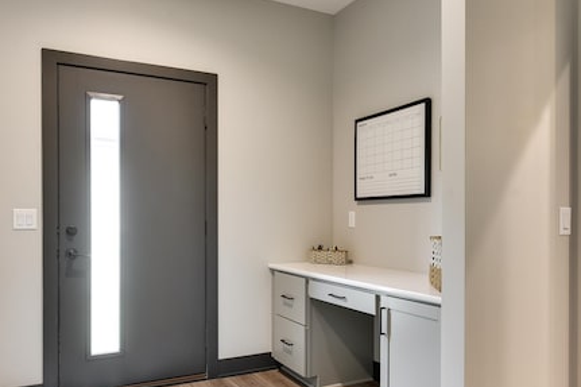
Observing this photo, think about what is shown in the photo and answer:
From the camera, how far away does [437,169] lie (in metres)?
2.99

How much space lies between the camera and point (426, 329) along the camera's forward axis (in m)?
2.17

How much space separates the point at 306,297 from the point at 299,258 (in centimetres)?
68

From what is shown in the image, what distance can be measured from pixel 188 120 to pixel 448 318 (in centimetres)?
228

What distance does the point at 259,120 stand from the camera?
3.70 metres

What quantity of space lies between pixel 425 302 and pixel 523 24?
4.03 feet

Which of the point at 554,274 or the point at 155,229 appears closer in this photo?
the point at 554,274

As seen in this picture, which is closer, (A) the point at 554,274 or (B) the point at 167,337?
(A) the point at 554,274

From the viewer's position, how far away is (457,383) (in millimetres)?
1809

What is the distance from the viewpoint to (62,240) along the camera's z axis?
3036mm

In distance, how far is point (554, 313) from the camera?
6.66ft

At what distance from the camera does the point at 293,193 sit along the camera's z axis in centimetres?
381

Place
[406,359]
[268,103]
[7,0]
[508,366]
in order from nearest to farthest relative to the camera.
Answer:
[508,366] → [406,359] → [7,0] → [268,103]

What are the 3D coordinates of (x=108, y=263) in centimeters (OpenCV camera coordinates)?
(-117, 46, 318)

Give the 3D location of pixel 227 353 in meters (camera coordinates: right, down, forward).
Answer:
(-0.45, 1.15, 3.47)

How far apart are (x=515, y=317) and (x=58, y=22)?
3021 millimetres

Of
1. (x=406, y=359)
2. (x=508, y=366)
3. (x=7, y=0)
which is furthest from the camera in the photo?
(x=7, y=0)

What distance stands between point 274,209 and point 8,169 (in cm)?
174

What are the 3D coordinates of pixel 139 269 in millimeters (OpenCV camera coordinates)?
(-998, 503, 3248)

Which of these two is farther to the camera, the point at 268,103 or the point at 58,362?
the point at 268,103

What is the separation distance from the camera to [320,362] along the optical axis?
317 centimetres

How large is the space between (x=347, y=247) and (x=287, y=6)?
1.92 meters

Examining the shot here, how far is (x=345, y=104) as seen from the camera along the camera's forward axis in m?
3.87
